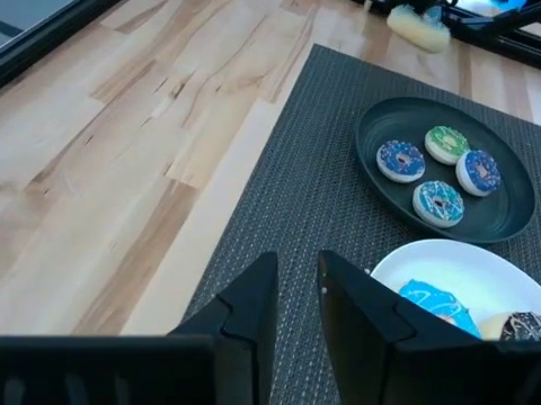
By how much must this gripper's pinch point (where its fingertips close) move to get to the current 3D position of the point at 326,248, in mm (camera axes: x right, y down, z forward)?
(39, 19, 209)

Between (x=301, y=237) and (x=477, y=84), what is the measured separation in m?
0.403

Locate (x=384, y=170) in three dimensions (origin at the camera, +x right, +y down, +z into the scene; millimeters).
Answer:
(114, -32, 366)

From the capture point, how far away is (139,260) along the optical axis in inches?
10.97

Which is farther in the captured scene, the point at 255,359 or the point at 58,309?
the point at 58,309

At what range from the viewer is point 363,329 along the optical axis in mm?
68

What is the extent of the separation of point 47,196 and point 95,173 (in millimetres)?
41

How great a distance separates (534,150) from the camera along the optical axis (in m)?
0.467

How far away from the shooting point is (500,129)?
479mm

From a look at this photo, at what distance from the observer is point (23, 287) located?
0.250 m

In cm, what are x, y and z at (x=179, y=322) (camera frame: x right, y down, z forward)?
(-6.5, 8.5, 25.8)

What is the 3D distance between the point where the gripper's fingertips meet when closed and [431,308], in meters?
0.198

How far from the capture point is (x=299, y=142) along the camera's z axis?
15.30 inches

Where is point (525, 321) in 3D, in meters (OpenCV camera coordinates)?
(0.193, 0.090, 0.274)

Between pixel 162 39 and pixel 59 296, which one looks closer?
pixel 59 296

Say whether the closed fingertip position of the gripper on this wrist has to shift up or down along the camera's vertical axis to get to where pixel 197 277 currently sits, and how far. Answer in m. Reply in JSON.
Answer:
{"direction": "down", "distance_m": 0.037}

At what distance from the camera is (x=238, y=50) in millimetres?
466

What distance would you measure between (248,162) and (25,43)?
0.266 m

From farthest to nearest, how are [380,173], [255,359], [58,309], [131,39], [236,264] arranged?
1. [131,39]
2. [380,173]
3. [236,264]
4. [58,309]
5. [255,359]

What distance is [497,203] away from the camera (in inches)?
14.98

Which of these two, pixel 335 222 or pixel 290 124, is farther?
pixel 290 124

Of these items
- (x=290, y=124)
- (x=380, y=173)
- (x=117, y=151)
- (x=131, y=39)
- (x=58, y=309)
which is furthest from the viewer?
(x=131, y=39)

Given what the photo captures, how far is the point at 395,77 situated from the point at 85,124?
15.48 inches

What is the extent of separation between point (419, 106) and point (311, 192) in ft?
0.619

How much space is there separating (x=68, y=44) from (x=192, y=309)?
0.342 metres

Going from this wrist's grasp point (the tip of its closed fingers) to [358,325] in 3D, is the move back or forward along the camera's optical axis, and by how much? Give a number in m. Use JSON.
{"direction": "back", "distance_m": 0.039}

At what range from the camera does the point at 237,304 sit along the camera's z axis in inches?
2.82
